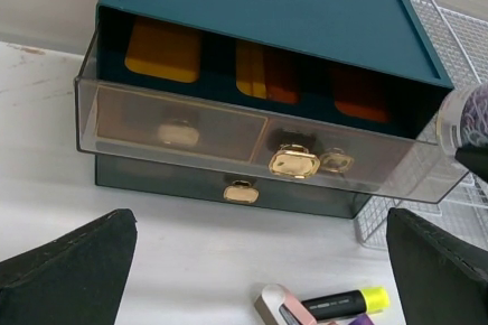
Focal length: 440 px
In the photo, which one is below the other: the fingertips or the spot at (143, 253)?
The spot at (143, 253).
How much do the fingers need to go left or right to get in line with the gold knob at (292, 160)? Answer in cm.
Right: 2.0 centimetres.
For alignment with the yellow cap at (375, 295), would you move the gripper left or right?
Right.
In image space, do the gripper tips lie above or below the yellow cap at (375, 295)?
Above.
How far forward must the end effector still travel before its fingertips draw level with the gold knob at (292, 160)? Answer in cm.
13.6 centimetres.
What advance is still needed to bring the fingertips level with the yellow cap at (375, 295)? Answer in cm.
12.2 centimetres.
